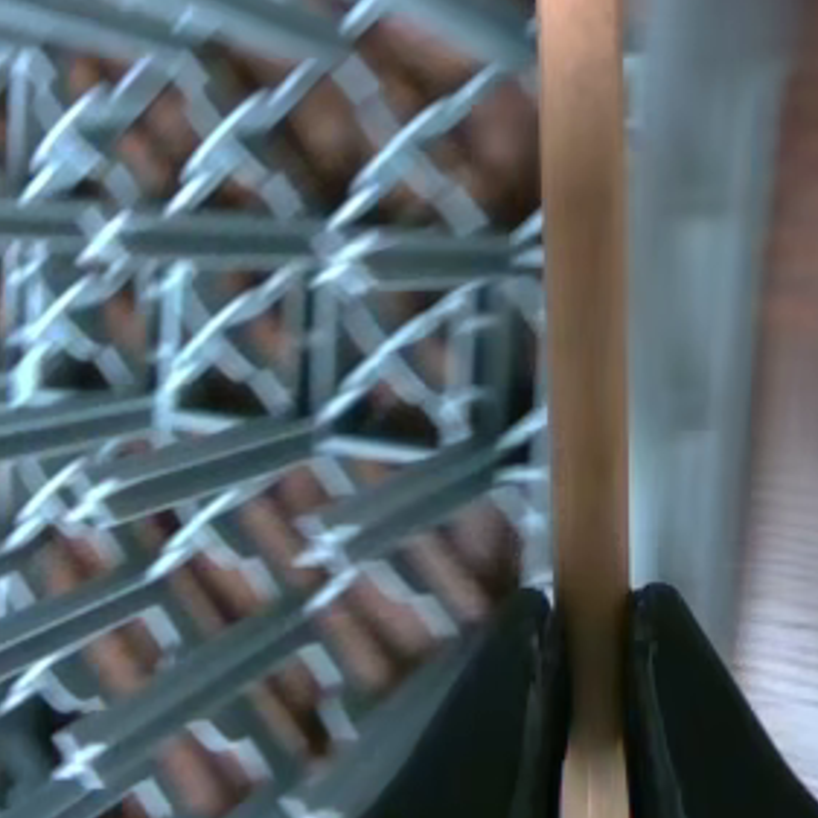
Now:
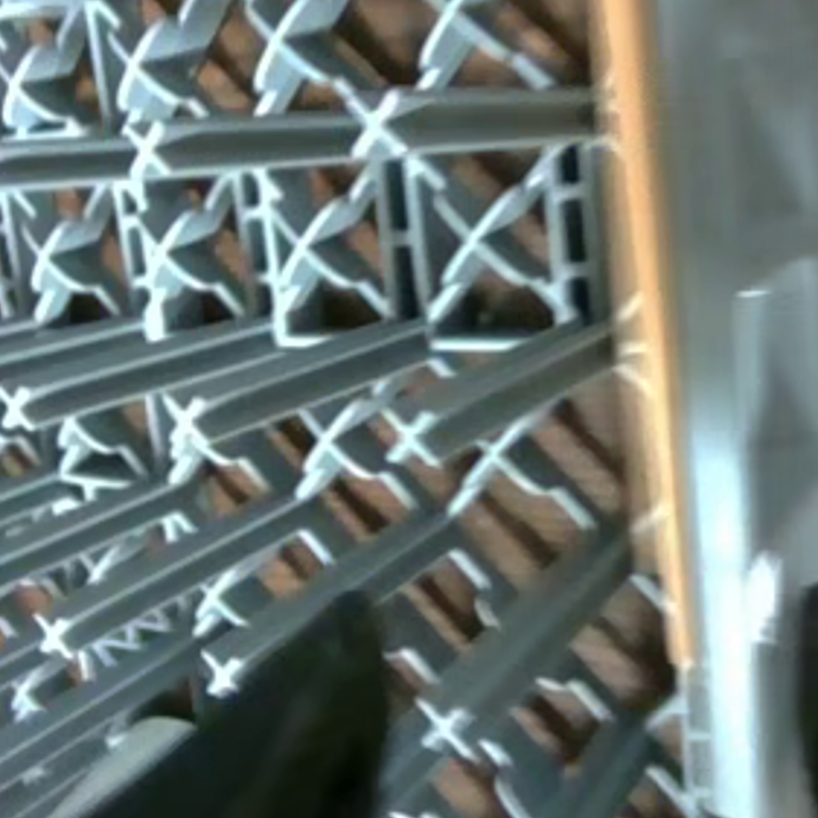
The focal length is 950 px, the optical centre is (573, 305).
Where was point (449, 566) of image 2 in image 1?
[297, 661]
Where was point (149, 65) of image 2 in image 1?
[76, 129]
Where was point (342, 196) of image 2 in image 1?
[255, 288]
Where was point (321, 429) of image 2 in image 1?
[195, 512]
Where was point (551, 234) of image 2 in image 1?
[453, 356]
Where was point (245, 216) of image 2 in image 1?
[150, 290]
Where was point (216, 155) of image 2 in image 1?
[164, 248]
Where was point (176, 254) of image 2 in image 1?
[68, 317]
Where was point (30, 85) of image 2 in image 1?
out of view
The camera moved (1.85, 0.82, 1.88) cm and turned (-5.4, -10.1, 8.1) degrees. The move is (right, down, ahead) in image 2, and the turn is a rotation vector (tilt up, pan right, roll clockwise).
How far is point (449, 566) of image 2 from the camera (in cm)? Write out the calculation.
Same point in image 1: (297, 661)
Lens distortion: small
Without the rotation = (297, 661) rotated by (5.4, 10.1, -8.1) degrees = (520, 575)
Shift in x = 520 - 449 = 71 px
Pixels from centre = 520 - 573 = -53 px
Depth = (focal length · move right - pixels from centre · move ahead) / shift = (950 · 1.85 - (-53) · 1.88) / 71 = (1757.5 - (-99.64)) / 71 = 1857.14 / 71 = 26.2 cm
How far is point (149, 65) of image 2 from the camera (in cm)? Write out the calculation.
Same point in image 1: (76, 129)
Lens distortion: small
Without the rotation = (76, 129) rotated by (5.4, 10.1, -8.1) degrees = (242, 108)
Shift in x = 242 - 149 = 93 px
Pixels from centre = 242 - 573 = -331 px
Depth = (focal length · move right - pixels from centre · move ahead) / shift = (950 · 1.85 - (-331) · 1.88) / 93 = (1757.5 - (-622.28)) / 93 = 2379.78 / 93 = 25.6 cm
